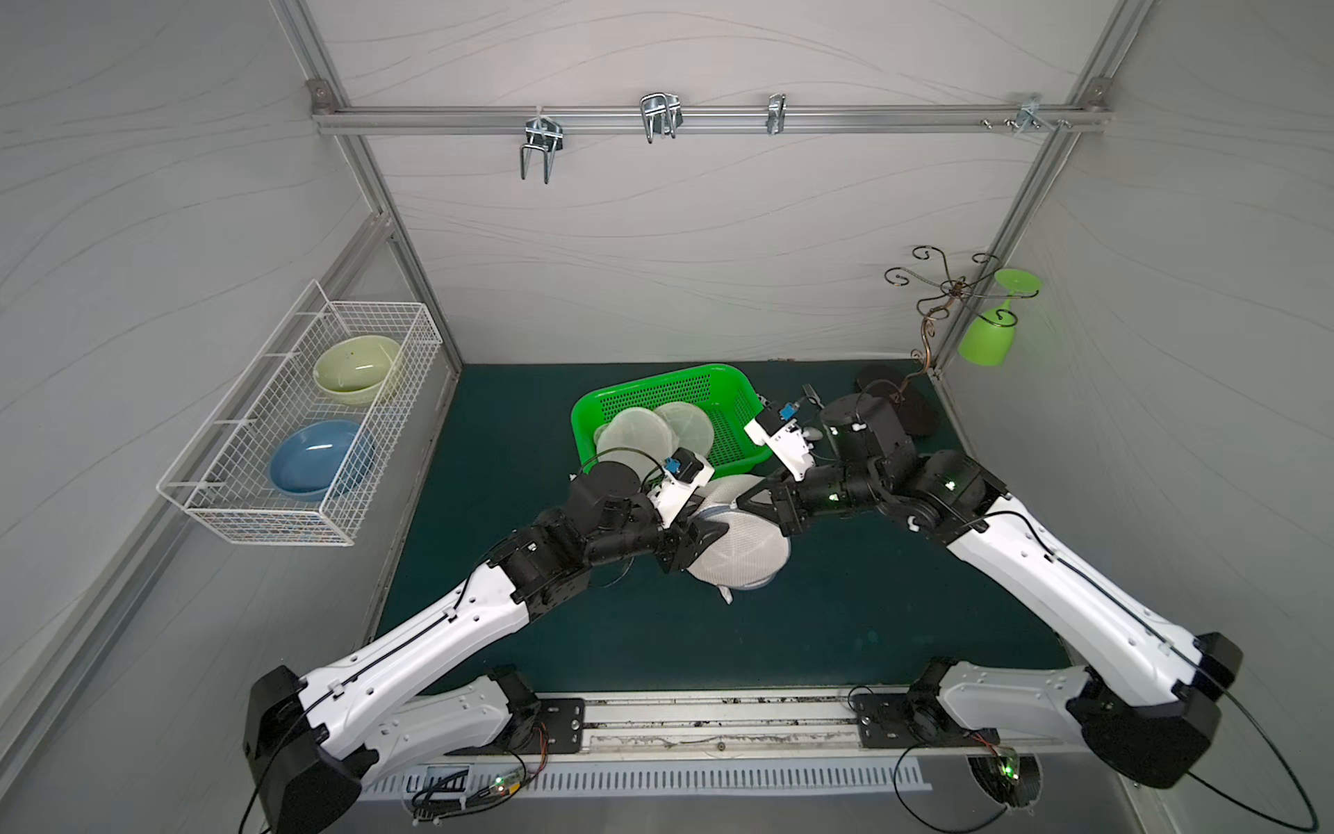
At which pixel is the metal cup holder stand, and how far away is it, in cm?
(959, 288), 91.8 cm
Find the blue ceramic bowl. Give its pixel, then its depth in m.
(303, 463), 0.656 m
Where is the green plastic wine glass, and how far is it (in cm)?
(989, 340), 96.6 cm
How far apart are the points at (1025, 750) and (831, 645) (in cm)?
28.9
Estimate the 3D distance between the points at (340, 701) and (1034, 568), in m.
0.584
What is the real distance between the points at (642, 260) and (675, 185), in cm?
19.3
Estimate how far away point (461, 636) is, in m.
0.460
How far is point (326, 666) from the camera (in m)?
0.427
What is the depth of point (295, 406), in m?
0.704
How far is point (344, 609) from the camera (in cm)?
83.6
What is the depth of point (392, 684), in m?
0.425
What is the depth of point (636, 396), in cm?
108.0
